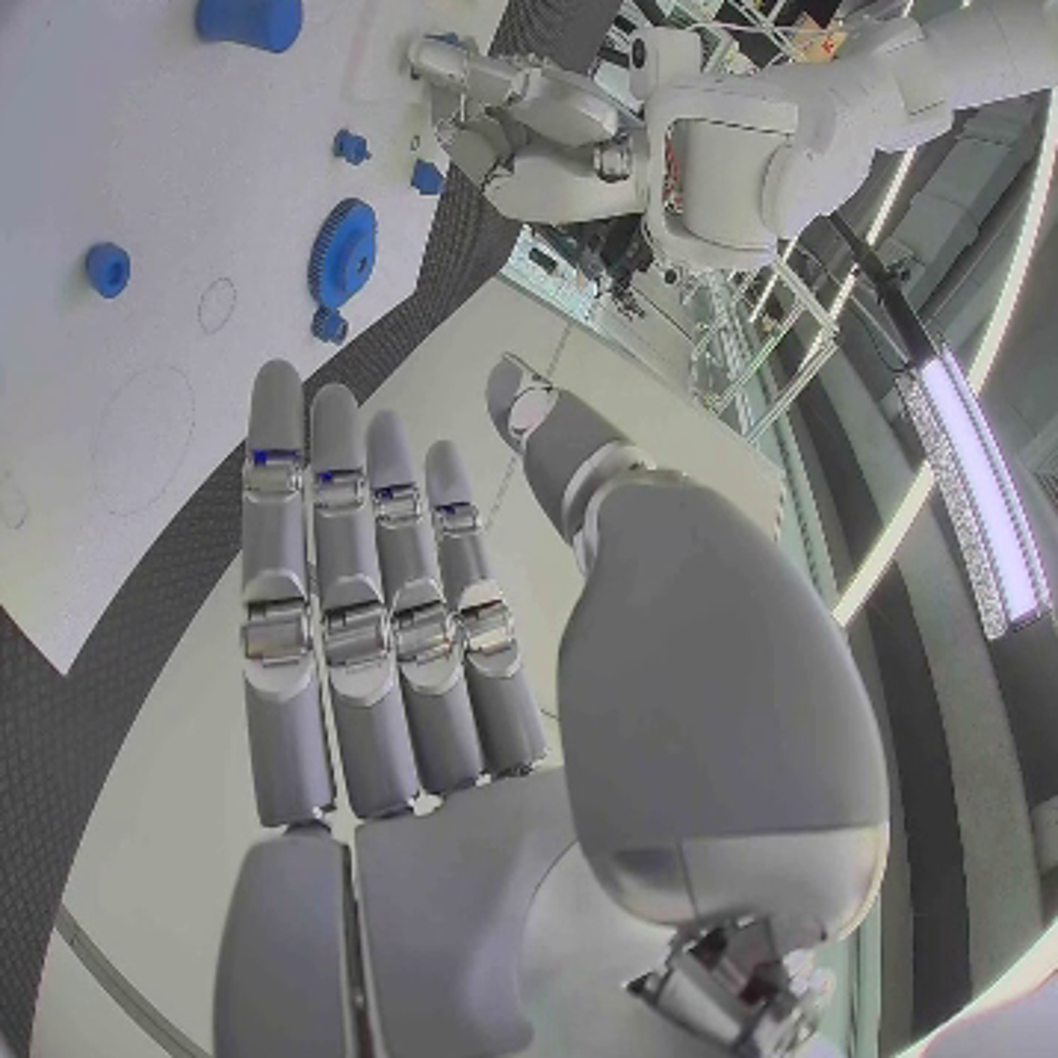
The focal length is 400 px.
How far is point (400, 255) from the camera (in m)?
0.32
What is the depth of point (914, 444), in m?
1.79
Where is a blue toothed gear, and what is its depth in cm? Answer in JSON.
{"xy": [344, 255], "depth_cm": 21.5}
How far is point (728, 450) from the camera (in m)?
1.49
